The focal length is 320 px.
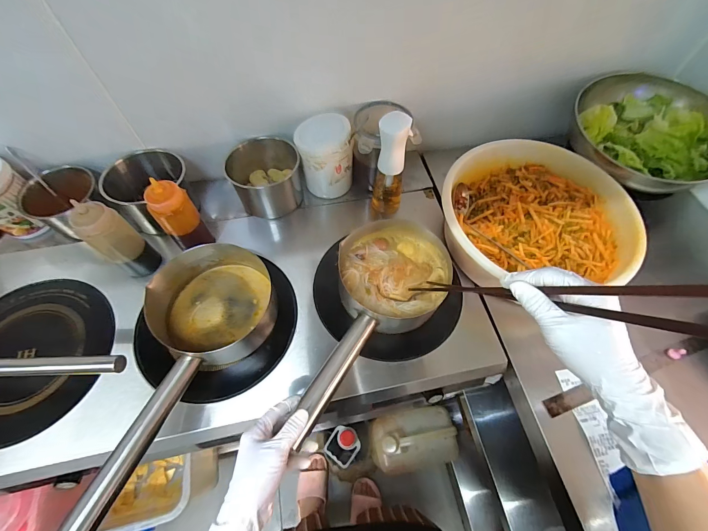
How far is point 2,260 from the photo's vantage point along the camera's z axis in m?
0.653

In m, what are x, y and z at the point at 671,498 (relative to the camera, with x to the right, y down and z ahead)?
(0.242, 0.178, 0.245)

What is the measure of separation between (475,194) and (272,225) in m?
0.471

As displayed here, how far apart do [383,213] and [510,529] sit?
0.758 metres

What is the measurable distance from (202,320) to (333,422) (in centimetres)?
56.5

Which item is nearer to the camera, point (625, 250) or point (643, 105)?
point (625, 250)

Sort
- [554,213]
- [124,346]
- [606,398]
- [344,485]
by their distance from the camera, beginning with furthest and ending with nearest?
[344,485] > [554,213] > [124,346] > [606,398]

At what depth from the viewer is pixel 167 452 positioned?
543 millimetres

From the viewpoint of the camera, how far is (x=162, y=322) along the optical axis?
56.2 cm

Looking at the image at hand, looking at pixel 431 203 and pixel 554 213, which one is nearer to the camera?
pixel 554 213

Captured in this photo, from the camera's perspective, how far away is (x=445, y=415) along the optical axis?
95.4cm

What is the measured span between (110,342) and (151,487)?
0.520 meters

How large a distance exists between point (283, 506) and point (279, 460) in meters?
0.973

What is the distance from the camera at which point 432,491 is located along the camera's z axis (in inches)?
44.50

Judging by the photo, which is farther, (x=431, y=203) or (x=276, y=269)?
(x=431, y=203)

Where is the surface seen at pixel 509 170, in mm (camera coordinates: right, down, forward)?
(337, -207, 697)

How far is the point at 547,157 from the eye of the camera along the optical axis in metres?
0.691

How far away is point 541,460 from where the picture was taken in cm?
51.4

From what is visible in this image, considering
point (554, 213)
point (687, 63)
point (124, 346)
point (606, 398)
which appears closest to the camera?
point (606, 398)

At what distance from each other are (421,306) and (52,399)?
64.2 cm

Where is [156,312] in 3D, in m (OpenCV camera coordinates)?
(-0.334, 0.079, 0.544)

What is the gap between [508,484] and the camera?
739mm

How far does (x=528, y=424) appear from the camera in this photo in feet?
1.761
